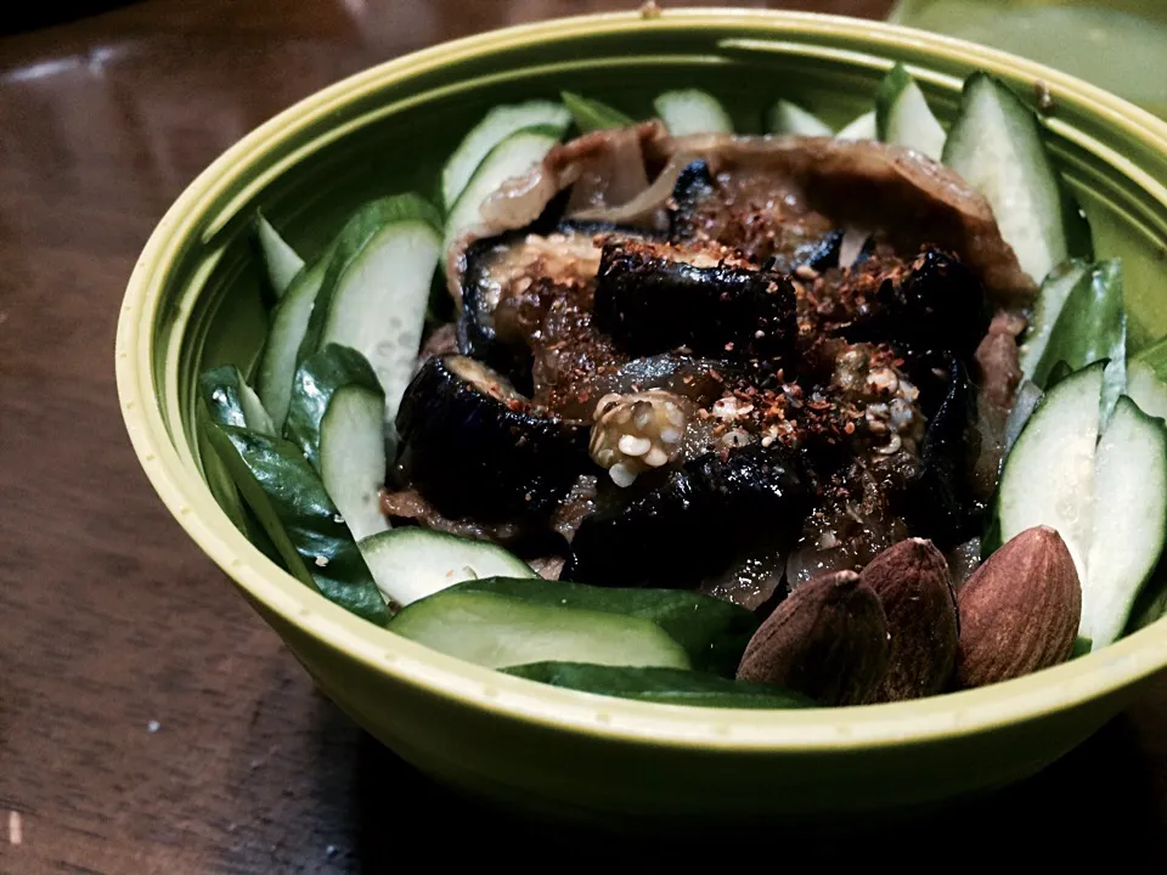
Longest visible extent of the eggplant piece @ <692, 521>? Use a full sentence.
Judging from the image, the eggplant piece @ <692, 521> is about 1.3 inches long.
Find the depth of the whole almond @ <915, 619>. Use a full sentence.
The depth at the whole almond @ <915, 619> is 6.7 inches.
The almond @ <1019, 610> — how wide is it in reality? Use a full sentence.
Edge to edge, the almond @ <1019, 610> spans 0.6 inches.
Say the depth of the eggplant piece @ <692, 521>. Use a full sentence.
The eggplant piece @ <692, 521> lies at roughly 7.2 inches from the camera.
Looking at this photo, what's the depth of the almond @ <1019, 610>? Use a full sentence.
Along the camera's viewing axis, the almond @ <1019, 610> is 6.8 inches out.
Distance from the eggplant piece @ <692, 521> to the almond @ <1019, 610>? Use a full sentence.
The almond @ <1019, 610> and the eggplant piece @ <692, 521> sit about 1.6 inches from each other.
